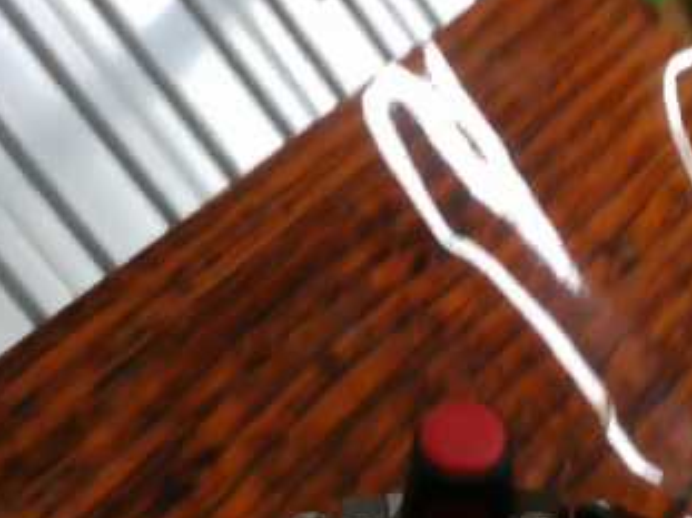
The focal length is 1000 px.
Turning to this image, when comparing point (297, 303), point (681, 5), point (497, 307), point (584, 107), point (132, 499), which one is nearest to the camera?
point (132, 499)

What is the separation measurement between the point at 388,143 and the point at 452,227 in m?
0.06

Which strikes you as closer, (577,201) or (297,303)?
(297,303)

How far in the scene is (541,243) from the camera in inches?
23.63

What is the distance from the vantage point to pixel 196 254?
1.733ft

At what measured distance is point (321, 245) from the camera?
21.73 inches

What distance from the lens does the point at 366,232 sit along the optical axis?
1.845 feet

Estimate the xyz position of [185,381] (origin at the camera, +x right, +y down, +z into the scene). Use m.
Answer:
(-0.080, 0.061, 0.517)

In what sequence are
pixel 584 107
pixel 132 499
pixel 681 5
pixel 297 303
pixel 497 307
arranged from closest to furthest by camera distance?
pixel 132 499, pixel 297 303, pixel 497 307, pixel 584 107, pixel 681 5

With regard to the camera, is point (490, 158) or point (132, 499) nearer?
point (132, 499)

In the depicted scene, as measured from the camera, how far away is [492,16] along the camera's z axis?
613 mm

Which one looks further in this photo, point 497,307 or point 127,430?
point 497,307

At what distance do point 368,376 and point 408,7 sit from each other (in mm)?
219

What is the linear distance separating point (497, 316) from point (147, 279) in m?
0.20

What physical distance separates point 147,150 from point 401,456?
0.692 ft

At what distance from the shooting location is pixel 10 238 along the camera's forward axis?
500mm

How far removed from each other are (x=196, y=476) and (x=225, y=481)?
0.01 metres

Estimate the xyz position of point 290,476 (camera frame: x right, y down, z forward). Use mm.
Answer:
(-28, 113, 528)

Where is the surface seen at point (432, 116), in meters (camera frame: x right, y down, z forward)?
(0.051, -0.084, 0.588)

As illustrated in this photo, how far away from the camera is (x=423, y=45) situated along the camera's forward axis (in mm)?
593

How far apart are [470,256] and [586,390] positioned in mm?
109

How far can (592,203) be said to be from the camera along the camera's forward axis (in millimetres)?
617

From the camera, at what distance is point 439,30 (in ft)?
1.96
